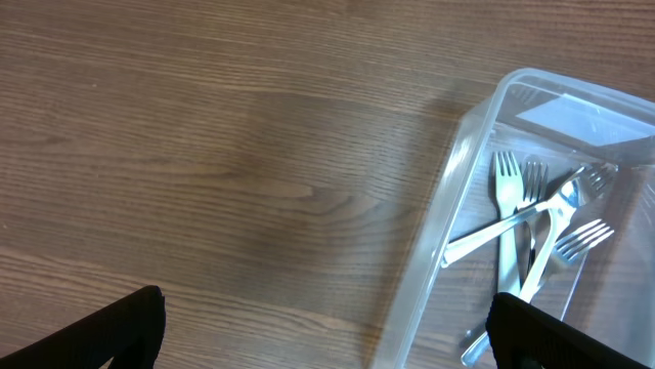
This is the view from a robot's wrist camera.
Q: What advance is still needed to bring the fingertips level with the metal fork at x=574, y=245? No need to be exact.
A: Roughly 19 cm
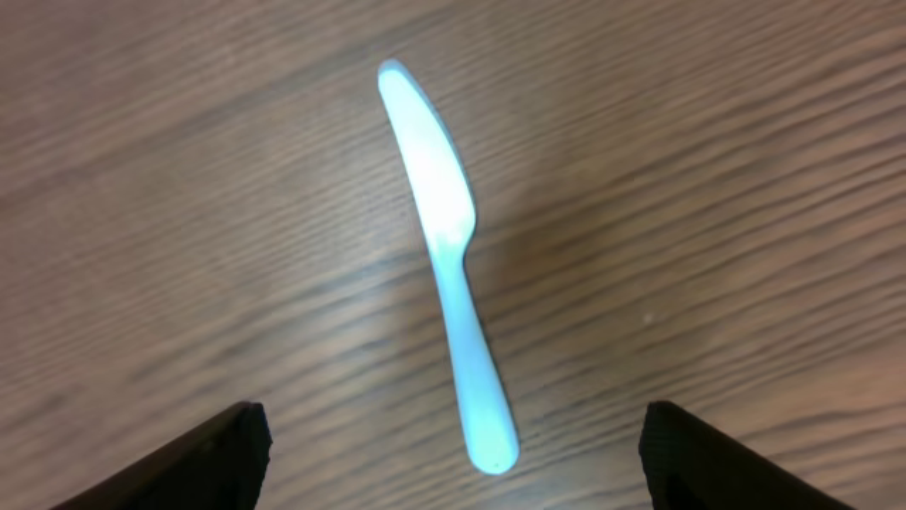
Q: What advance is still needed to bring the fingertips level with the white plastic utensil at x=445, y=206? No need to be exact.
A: Roughly 11 cm
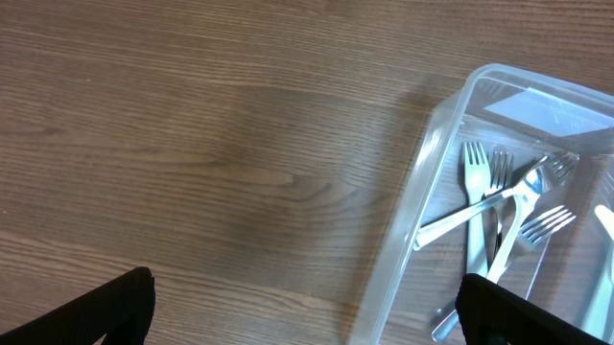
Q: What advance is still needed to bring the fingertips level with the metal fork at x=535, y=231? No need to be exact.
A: Roughly 19 cm
